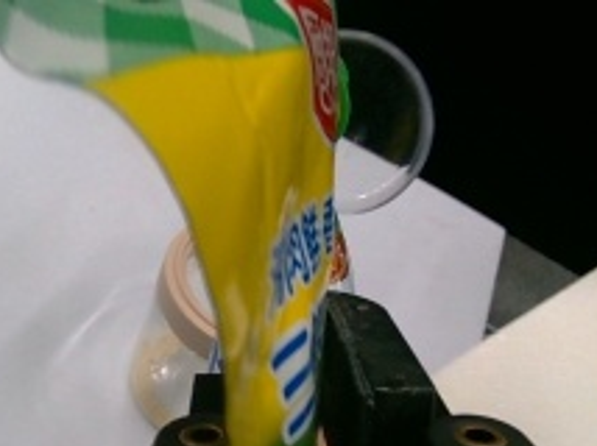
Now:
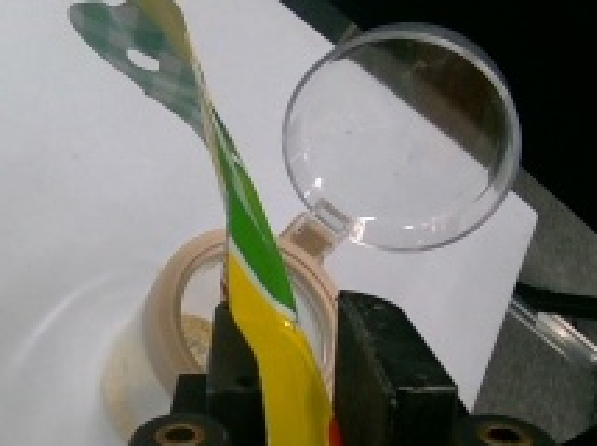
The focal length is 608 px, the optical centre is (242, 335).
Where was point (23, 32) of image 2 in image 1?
[45, 122]
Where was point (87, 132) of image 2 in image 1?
[102, 190]
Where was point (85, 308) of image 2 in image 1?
[110, 321]
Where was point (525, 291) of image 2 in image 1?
hidden
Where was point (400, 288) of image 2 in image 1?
[388, 295]
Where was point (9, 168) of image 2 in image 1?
[40, 220]
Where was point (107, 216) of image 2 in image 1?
[124, 251]
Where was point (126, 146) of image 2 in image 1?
[135, 198]
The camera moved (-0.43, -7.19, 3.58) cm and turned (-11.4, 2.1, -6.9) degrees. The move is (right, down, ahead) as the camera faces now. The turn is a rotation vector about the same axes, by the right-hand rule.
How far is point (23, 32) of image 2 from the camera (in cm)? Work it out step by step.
Same point in image 1: (45, 122)
Lens distortion: small
Corrected for the turn = (45, 122) rotated by (11.4, -2.1, 6.9) degrees = (36, -57)
Disparity in y = -57 − 32 = -89 px
Pixels from centre = -57 − 335 = -392 px
Depth = (focal length × move down − pixels from centre × move ahead) ÷ disparity = (608 × (-7.19) − (-392) × 3.58) ÷ (-89) = (-4371.52 − (-1403.36)) ÷ (-89) = -2968.16 ÷ (-89) = 33.4 cm
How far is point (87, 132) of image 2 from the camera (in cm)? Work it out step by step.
Same point in image 1: (102, 190)
Lens distortion: small
Corrected for the turn = (102, 190) rotated by (11.4, -2.1, 6.9) degrees = (95, 33)
Disparity in y = 33 − 132 = -99 px
Pixels from centre = 33 − 335 = -302 px
Depth = (focal length × move down − pixels from centre × move ahead) ÷ disparity = (608 × (-7.19) − (-302) × 3.58) ÷ (-99) = (-4371.52 − (-1081.16)) ÷ (-99) = -3290.36 ÷ (-99) = 33.2 cm
